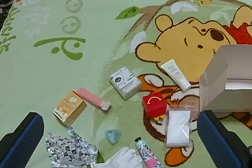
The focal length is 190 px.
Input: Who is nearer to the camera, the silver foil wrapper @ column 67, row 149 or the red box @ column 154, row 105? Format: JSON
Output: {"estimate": "silver foil wrapper"}
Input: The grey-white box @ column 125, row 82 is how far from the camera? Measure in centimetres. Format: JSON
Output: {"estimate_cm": 49.0}
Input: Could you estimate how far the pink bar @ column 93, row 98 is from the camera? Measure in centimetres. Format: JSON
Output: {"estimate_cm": 48.0}
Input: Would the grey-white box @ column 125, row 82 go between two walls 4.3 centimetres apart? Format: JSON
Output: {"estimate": false}
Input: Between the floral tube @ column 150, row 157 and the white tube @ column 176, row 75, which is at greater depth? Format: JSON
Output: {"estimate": "white tube"}
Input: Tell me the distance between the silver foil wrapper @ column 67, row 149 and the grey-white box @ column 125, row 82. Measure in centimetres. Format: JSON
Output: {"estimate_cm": 22.8}
